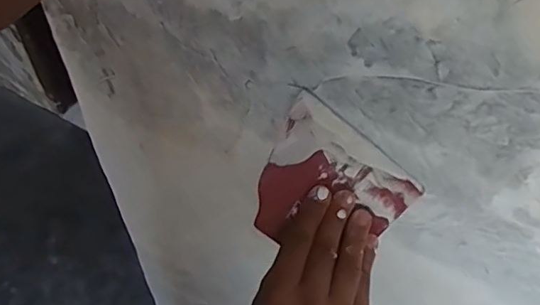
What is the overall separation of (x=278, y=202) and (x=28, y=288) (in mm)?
1447

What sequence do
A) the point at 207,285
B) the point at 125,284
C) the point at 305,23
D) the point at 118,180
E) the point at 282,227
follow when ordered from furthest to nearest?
the point at 125,284 → the point at 207,285 → the point at 118,180 → the point at 282,227 → the point at 305,23

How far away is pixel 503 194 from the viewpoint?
362 millimetres

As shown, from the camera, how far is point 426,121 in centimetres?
34.7

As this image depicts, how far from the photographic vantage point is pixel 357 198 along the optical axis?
39.1 cm

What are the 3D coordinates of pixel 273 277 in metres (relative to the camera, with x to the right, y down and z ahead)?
(0.002, 0.088, 0.350)

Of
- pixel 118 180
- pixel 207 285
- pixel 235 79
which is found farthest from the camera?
pixel 207 285

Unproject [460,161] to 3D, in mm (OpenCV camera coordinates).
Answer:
(137, 7, 360)

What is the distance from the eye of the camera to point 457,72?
0.306 meters

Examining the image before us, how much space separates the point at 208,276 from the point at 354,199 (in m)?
0.641

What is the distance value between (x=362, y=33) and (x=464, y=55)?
64 millimetres

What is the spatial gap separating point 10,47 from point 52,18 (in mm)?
1396

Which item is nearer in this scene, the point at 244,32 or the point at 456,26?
the point at 456,26

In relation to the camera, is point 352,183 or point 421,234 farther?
point 421,234

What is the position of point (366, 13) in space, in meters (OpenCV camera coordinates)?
(0.059, -0.085, 0.309)

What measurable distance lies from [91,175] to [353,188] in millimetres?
1378

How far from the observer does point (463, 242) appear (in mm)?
429

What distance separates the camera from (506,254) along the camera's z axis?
41.0 cm

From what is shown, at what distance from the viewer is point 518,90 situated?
293 millimetres

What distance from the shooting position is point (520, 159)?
1.085ft

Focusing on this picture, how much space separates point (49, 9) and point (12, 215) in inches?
50.42

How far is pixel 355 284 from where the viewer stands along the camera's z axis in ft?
1.169

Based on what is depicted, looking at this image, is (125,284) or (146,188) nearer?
(146,188)
